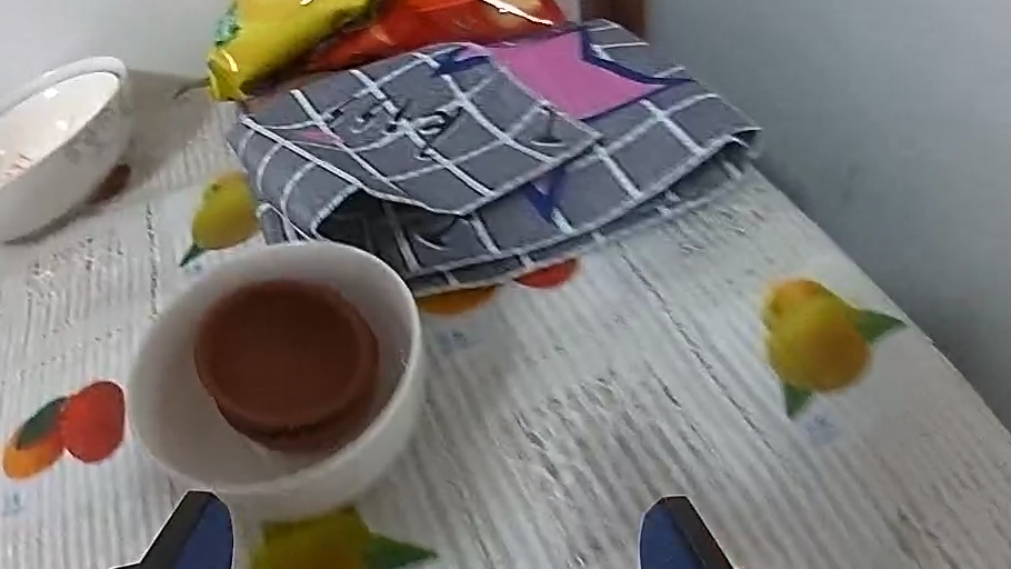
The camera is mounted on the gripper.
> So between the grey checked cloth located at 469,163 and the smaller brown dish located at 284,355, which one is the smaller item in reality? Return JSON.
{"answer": "smaller brown dish"}
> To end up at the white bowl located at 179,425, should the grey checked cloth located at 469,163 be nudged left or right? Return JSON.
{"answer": "left"}
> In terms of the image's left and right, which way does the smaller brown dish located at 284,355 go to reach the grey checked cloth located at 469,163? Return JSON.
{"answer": "right"}
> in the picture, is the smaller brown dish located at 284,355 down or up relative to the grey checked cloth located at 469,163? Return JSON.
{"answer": "down"}
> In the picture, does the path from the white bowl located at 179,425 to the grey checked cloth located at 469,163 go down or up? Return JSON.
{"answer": "up"}
